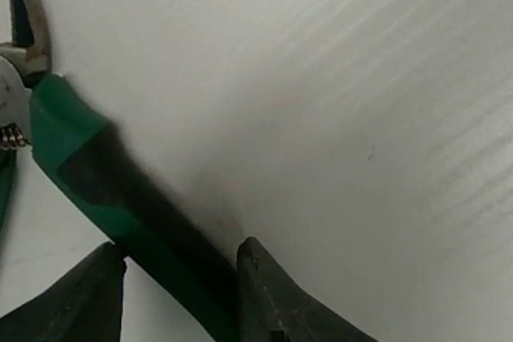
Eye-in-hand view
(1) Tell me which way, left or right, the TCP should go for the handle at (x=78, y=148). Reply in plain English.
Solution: Relative to the end effector, the handle at (x=78, y=148) falls on the left.
